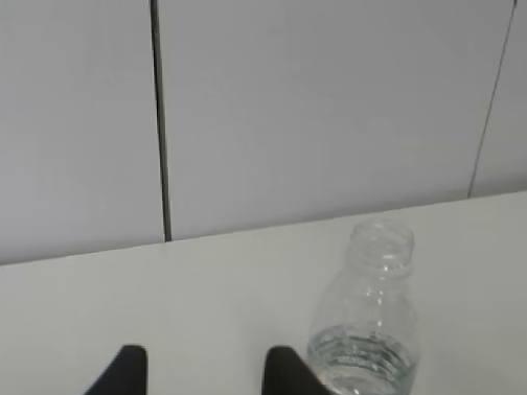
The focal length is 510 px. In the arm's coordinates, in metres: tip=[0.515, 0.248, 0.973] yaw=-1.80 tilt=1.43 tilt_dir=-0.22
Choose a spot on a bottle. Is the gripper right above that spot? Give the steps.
Bottle: at (368, 333)
Spot straight below the gripper: below the picture
Offset right in the picture ≈ 0.079 m
Offset up in the picture ≈ 0.123 m
Picture right, in the arm's axes = (cos(yaw), sin(yaw)) = (cos(-1.80), sin(-1.80)) = (-0.227, -0.974)
Picture up, in the arm's axes = (-sin(yaw), cos(yaw)) = (0.974, -0.227)
Move = offset right · picture right + offset up · picture up = 0.079 · (-0.227, -0.974) + 0.123 · (0.974, -0.227) = (0.102, -0.105) m
Target = tip + move = (0.515, 0.248) + (0.102, -0.105) = (0.617, 0.143) m
Length of the move = √(0.102² + (-0.105)²) = 0.146 m
Lined up (within 0.02 m)? 0.146 ≥ 0.02, so no
